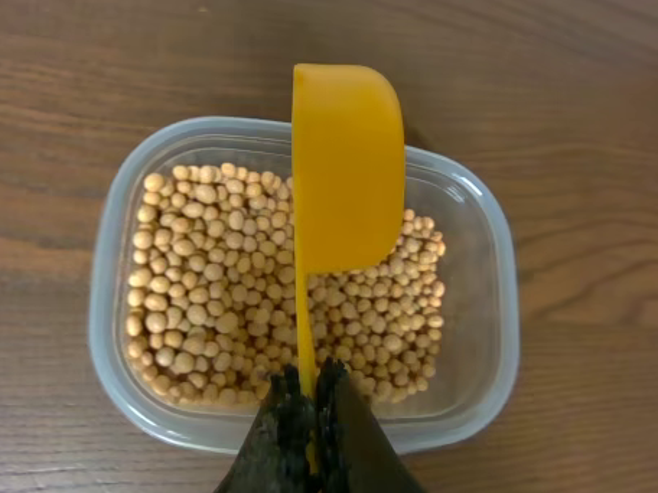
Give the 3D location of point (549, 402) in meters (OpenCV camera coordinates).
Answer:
(0.125, 0.090, 0.276)

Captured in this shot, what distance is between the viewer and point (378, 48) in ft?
0.959

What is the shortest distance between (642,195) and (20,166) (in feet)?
1.267

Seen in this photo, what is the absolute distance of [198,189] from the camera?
0.177 meters

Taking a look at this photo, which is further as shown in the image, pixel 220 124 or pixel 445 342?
pixel 445 342

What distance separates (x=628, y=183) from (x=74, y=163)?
1.153 ft

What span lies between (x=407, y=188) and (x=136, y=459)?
0.556ft

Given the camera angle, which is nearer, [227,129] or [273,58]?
[227,129]

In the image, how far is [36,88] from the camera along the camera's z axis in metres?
0.220

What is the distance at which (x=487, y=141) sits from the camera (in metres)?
0.304

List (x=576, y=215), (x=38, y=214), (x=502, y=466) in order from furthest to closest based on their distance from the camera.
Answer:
1. (x=576, y=215)
2. (x=502, y=466)
3. (x=38, y=214)

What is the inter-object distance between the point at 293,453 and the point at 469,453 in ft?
0.706

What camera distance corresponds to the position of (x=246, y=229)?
187mm

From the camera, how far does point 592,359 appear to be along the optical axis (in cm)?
29.2

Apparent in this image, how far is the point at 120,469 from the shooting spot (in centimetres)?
19.8

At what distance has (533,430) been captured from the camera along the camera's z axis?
269mm

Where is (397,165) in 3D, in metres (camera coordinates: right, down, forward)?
(0.017, -0.021, 0.121)

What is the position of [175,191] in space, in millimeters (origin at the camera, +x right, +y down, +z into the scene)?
(-58, -21, 174)

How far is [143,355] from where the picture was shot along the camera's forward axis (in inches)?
6.00

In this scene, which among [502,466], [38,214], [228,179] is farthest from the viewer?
[502,466]

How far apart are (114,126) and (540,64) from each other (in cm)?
28.5

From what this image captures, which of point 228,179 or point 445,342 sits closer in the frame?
point 228,179

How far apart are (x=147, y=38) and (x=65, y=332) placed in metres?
0.158
